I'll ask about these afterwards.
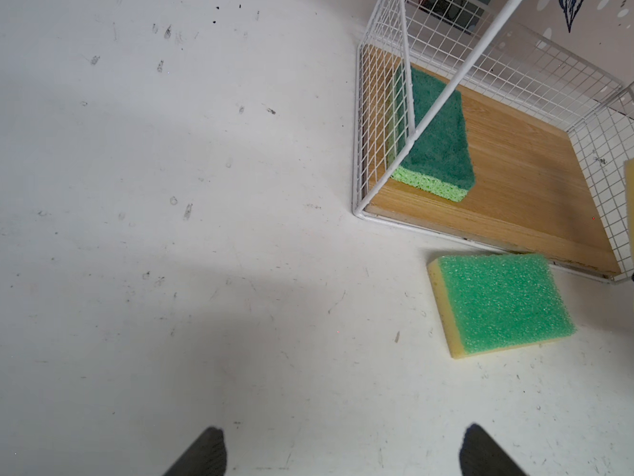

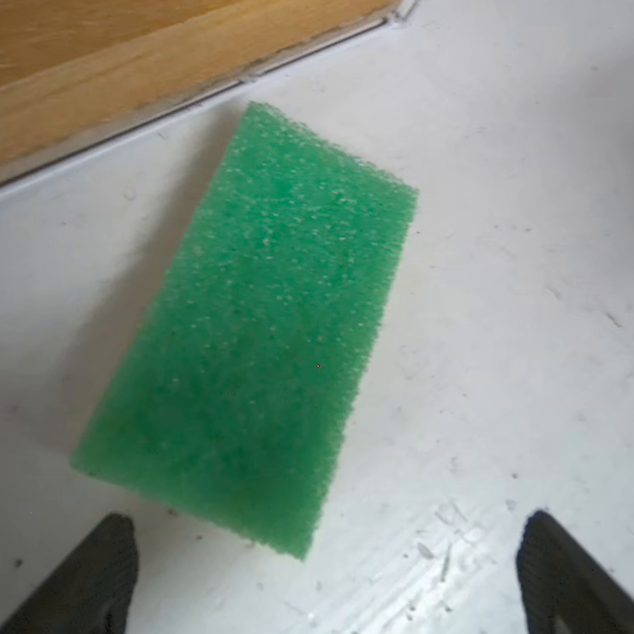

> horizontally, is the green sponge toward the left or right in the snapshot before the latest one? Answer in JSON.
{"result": "right"}
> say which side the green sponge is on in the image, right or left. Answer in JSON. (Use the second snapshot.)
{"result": "left"}
